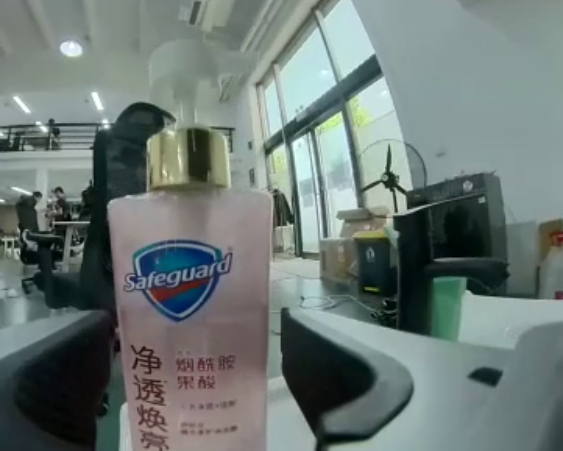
**Question:** What depth would a depth sensor at the camera report for the point at [63, 42]? Round it. Reply in plain English.
**Answer:** Roughly 2.7 m from the viewpoint.

**Question:** Say whether the point at [342, 83] is located less than 8.5 m from the camera that shot this. (Y/N)
**Answer:** Y

**Question:** Can you estimate how far the point at [283, 195] is from the point at [122, 120]? Round it. Reply in plain English.
**Answer:** ~4.7 m

**Question:** Depth to the point at [122, 120], please. Round it. Reply in plain English.
**Answer:** The camera is 0.7 m from the point at [122, 120].

**Question:** Can you tell me whether the point at [353, 149] or the point at [283, 195] is closer to the camera? Reply in plain English.
**Answer:** The point at [353, 149] is nearer.

**Question:** Determine the distance from the point at [342, 83] to the point at [63, 42]. Round it. Reply in plain English.
**Answer:** Approximately 5.8 m.

